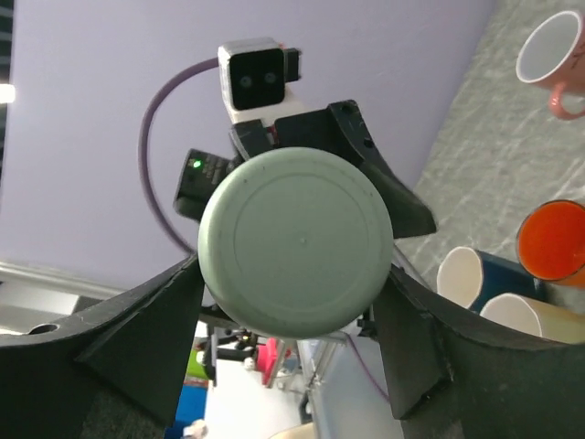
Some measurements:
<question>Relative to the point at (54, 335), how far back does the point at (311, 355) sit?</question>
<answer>Approx. 1.124 m</answer>
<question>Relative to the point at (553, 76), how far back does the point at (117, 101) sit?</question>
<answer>Approx. 0.308 m</answer>
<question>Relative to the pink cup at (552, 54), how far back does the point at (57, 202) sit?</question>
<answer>Approx. 0.333 m</answer>
